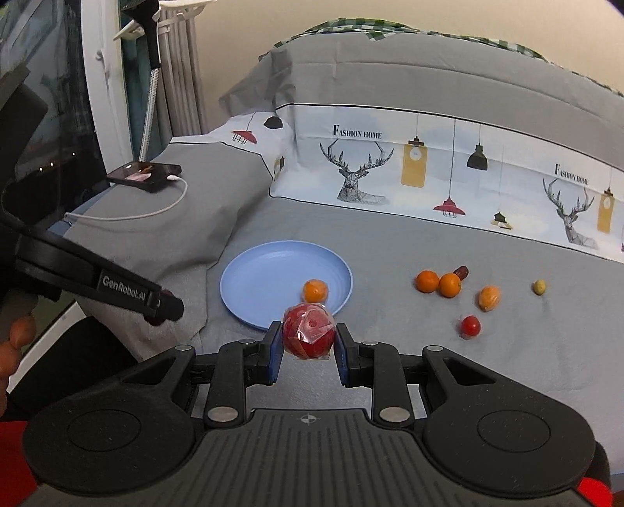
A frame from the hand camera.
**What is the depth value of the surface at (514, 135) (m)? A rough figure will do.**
~0.55 m

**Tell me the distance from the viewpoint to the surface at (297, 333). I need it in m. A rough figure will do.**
~0.13 m

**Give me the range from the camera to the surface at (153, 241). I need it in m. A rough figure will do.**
~0.36 m

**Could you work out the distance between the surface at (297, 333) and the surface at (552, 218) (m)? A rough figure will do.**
~0.78 m

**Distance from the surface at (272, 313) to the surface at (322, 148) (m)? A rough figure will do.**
~0.50 m

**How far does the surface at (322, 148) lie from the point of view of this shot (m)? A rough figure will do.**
~0.73 m

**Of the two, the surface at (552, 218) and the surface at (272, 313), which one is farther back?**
The surface at (552, 218)

